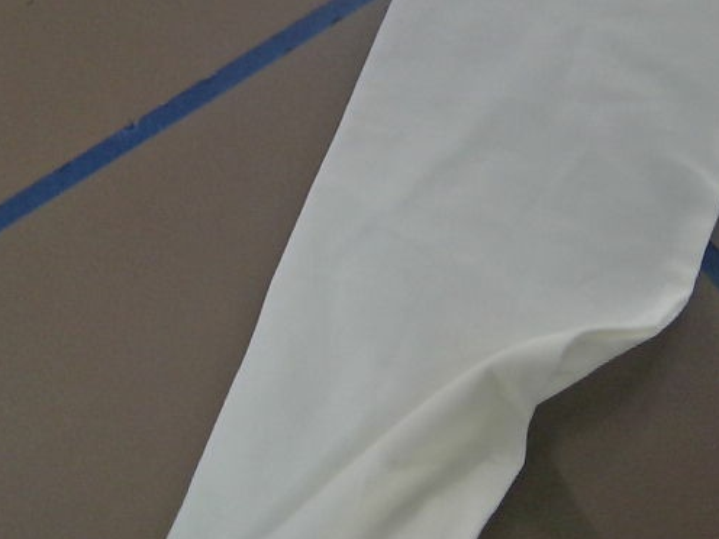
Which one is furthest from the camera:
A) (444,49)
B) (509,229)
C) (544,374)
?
(444,49)

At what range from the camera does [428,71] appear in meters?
0.25

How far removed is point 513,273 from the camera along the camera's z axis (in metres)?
0.22

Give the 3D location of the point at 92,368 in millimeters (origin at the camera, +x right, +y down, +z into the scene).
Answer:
(-90, 33, 231)

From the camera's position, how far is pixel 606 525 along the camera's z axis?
0.19m

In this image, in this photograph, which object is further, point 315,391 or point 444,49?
point 444,49

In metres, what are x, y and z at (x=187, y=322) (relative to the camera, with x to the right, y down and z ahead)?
(-0.058, 0.018, 0.232)

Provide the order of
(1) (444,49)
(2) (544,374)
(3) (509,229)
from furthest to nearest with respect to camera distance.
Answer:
(1) (444,49) > (3) (509,229) > (2) (544,374)

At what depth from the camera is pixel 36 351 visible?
0.770 feet

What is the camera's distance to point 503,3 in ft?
0.83

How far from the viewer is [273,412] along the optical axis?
21.6 cm

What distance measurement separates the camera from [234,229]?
0.792 feet

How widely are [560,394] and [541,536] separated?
0.140 ft

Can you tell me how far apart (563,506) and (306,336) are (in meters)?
0.10

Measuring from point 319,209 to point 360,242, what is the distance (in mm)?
20

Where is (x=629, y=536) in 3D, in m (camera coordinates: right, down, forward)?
(0.079, 0.078, 0.192)

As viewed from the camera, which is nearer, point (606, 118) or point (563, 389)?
point (563, 389)

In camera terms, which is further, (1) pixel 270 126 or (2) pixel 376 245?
(1) pixel 270 126

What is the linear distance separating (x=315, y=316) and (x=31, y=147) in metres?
0.13

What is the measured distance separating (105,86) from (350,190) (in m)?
0.11

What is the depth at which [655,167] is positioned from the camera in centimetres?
22.3

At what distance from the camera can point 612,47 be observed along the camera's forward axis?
23.9cm

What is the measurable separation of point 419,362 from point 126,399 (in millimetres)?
98
